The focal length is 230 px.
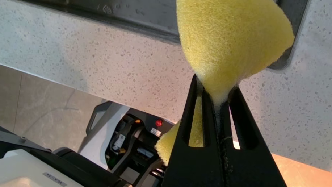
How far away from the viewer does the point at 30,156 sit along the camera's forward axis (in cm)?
42.7

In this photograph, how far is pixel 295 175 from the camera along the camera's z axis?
1.135 metres

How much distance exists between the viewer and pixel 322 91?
0.262 meters

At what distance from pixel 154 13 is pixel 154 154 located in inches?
27.80

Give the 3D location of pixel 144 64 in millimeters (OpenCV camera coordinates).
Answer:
(-28, -40, 321)

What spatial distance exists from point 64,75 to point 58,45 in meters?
0.043

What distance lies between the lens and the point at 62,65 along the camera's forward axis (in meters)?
0.359

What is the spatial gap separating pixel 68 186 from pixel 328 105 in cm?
40.2

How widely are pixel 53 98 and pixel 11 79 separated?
0.319m

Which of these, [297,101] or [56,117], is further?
[56,117]

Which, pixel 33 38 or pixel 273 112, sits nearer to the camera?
pixel 273 112

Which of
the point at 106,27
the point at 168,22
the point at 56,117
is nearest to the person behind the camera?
the point at 106,27

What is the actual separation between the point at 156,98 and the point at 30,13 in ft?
0.743

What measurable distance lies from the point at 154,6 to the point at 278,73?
0.362 metres

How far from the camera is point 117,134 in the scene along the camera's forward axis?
1117 millimetres

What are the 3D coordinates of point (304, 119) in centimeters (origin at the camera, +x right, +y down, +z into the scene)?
(17.2, 3.3, 27.2)

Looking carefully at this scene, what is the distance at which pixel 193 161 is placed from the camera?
83 mm

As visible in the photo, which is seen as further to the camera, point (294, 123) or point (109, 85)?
point (109, 85)

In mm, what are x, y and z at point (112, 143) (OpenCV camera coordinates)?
(-245, 231, 1124)

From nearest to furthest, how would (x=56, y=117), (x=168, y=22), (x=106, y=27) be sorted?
(x=106, y=27) < (x=168, y=22) < (x=56, y=117)

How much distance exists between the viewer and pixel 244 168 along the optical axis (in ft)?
0.259

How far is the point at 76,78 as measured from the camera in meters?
0.356

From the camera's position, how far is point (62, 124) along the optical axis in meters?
1.502
